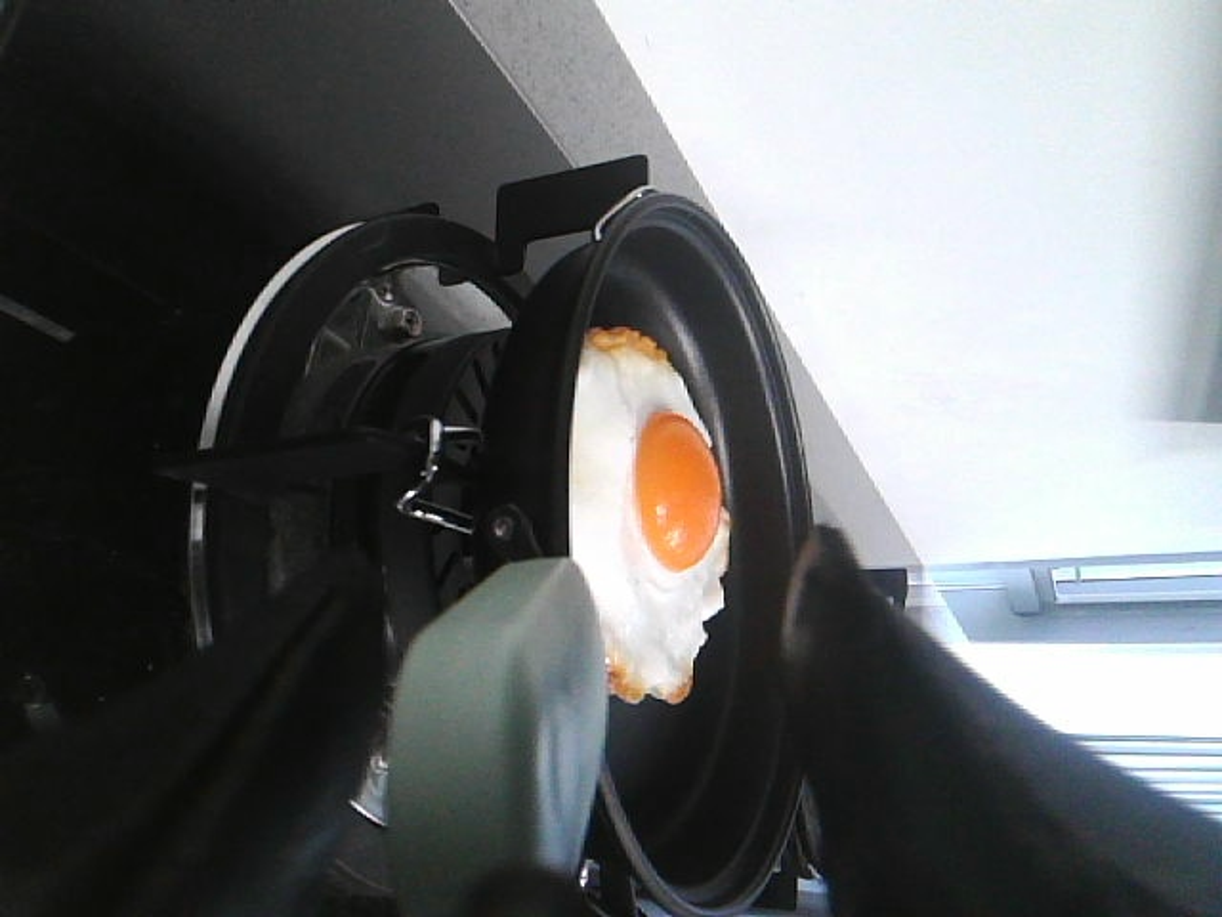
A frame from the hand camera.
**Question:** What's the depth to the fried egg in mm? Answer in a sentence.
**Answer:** The image puts the fried egg at a depth of 233 millimeters.

